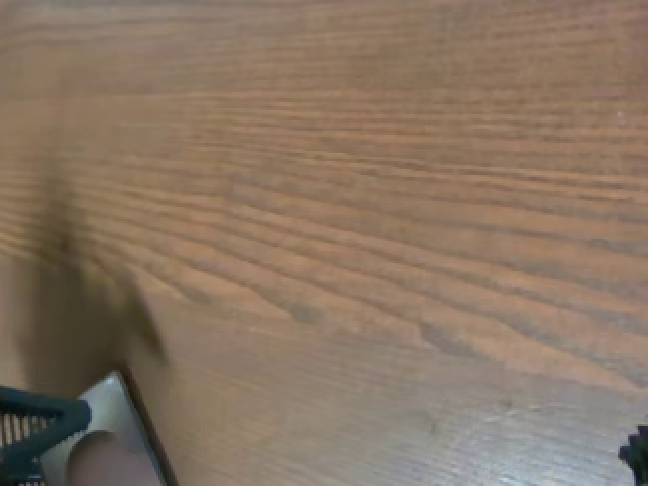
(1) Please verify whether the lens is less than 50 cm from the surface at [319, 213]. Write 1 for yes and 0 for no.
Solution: 1
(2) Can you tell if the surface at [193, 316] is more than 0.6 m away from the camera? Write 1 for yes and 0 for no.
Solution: 0
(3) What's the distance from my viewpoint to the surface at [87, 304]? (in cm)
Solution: Roughly 47.8 cm from the viewpoint.
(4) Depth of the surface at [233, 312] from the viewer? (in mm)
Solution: Depth: 398 mm.
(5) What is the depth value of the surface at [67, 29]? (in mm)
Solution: That's 545 mm.
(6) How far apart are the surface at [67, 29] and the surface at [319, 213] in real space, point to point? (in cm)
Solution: My estimate is 32.4 cm.
